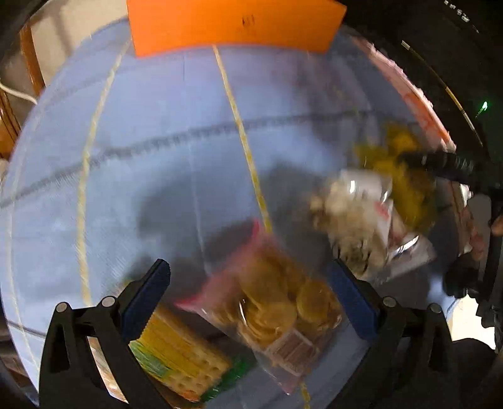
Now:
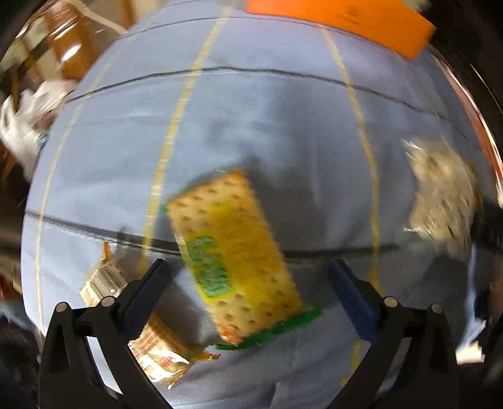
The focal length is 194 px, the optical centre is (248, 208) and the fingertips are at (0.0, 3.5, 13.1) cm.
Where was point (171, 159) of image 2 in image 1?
[88, 275]
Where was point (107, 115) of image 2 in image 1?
[31, 229]
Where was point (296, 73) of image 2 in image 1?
[180, 134]
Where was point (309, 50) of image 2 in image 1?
[199, 90]
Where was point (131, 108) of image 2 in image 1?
[46, 220]
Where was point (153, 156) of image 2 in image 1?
[75, 273]
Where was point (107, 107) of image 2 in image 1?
[28, 219]
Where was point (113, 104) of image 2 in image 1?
[31, 216]
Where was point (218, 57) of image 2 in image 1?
[103, 140]
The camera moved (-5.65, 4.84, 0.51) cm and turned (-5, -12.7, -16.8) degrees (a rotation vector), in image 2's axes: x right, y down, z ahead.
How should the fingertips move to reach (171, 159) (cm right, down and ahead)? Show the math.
In image 1: (88, 275)
Lens distortion: too large to triangulate
Estimated depth: about 14.3 cm
Right of the camera: about -6.1 cm
Down from the camera: about -4.0 cm
Offset = (right, down, depth) - fingertips = (-6.1, -4.0, 14.3) - (0.0, 3.5, 13.1) = (-6.1, -7.5, 1.2) cm
Is that point where the fingertips would close? no
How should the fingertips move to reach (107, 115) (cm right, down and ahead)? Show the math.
In image 1: (31, 229)
Lens distortion: too large to triangulate
Estimated depth: about 16.0 cm
Right of the camera: about -16.3 cm
Down from the camera: about -10.7 cm
Offset = (right, down, depth) - fingertips = (-16.3, -10.7, 16.0) - (0.0, 3.5, 13.1) = (-16.3, -14.2, 2.9) cm
Is that point where the fingertips would close? no
